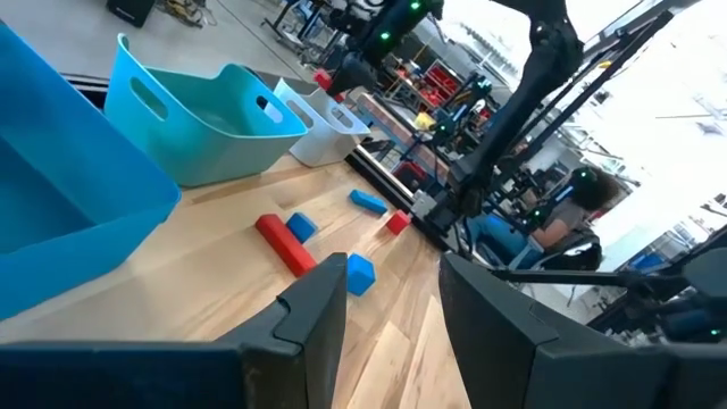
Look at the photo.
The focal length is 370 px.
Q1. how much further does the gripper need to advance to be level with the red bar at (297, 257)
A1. about 233 mm

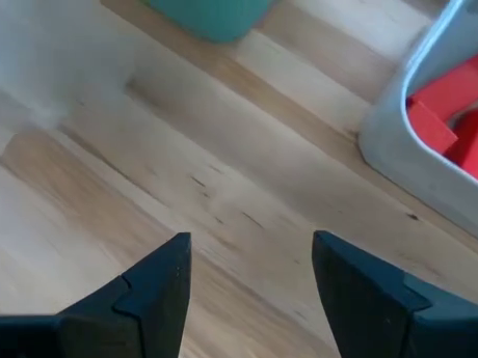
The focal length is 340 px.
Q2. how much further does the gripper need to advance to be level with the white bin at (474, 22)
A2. about 151 mm

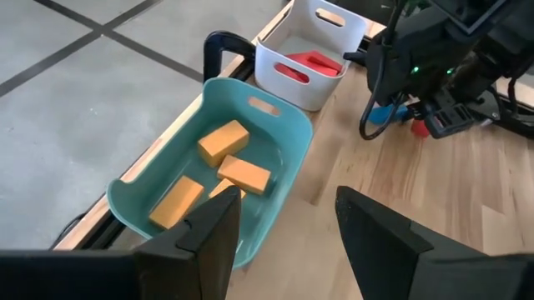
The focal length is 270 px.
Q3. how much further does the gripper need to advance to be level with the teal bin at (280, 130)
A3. about 248 mm

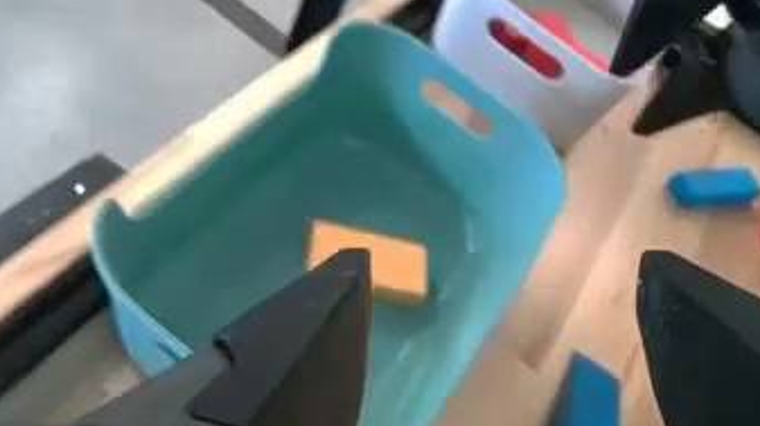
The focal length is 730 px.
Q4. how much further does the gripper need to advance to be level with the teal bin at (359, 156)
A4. about 301 mm

